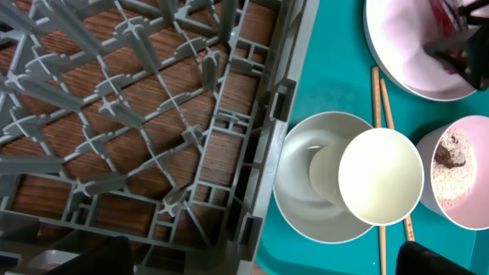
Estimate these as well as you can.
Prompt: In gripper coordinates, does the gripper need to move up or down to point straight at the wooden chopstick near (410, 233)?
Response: Move down.

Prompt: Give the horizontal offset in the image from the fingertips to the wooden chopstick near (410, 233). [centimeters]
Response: My estimate is 16.6 cm to the right.

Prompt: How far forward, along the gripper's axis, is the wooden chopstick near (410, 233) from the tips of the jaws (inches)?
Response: Something like 6.8 in.

